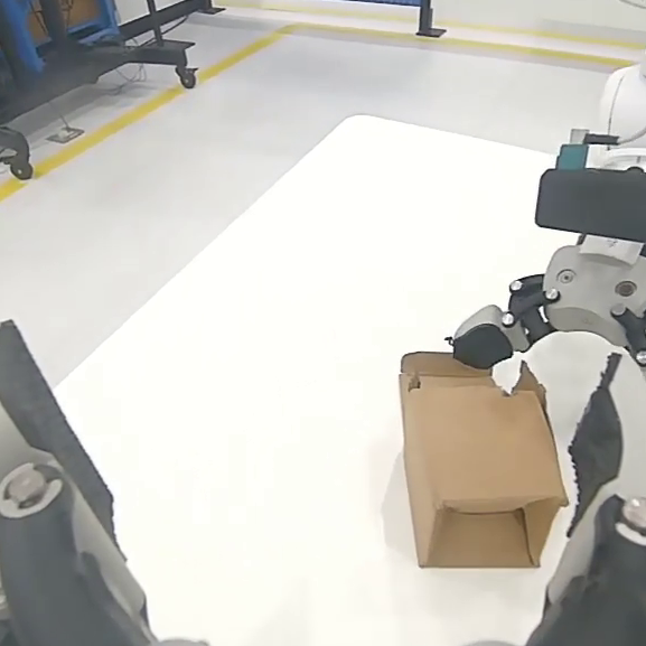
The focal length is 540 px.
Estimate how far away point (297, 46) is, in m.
2.933
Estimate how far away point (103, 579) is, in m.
0.072
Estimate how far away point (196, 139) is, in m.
2.130
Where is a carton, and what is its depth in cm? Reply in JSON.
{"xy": [477, 455], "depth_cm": 30.4}
